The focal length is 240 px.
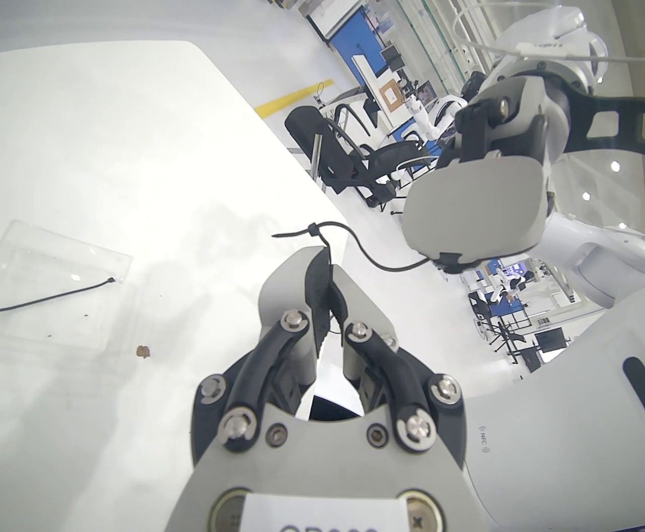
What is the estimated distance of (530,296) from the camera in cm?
483.5

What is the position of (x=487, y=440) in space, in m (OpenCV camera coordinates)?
(0.239, 0.263, 0.343)

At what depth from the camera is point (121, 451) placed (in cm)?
19.3

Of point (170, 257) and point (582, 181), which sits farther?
point (582, 181)

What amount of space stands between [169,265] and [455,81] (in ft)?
20.31

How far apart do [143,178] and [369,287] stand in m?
2.10

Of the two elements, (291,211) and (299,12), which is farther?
(299,12)

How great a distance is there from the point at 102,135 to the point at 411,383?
0.43 m

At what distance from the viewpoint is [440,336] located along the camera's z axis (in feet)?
10.05

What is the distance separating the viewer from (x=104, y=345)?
0.22 meters

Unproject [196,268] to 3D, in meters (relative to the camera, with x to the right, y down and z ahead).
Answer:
(-0.176, 0.004, 0.317)

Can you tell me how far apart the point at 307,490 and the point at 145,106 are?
19.87 inches

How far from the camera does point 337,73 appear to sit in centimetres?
414.0

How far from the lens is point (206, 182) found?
0.39 metres

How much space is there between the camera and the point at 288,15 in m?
3.47

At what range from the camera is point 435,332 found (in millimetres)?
3001

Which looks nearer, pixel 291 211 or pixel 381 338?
pixel 381 338
